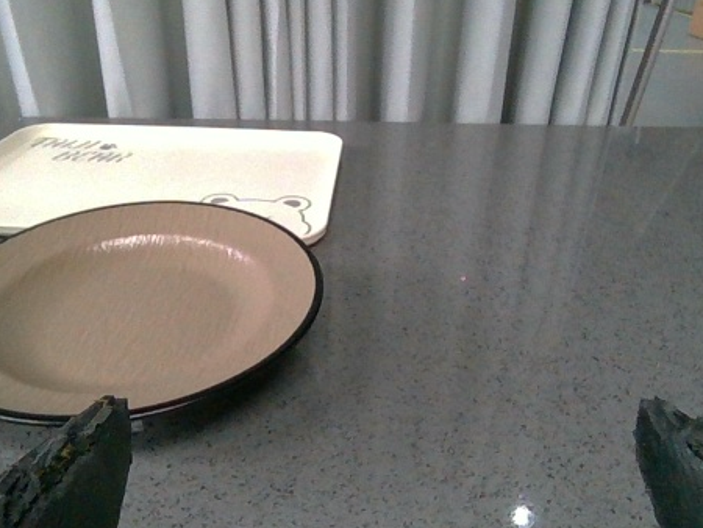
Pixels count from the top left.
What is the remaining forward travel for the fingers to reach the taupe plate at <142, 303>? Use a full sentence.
The along-axis distance from the fingertips to the taupe plate at <142, 303> works out to 25.4 cm.

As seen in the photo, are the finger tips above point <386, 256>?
No.

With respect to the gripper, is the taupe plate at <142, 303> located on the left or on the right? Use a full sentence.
Measured against the claw, the taupe plate at <142, 303> lies left.

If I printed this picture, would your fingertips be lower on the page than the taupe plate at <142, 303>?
Yes.

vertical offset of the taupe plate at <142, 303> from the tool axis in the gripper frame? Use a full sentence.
The up/down offset of the taupe plate at <142, 303> from the tool axis, in the end effector's frame, is 14.1 cm down.

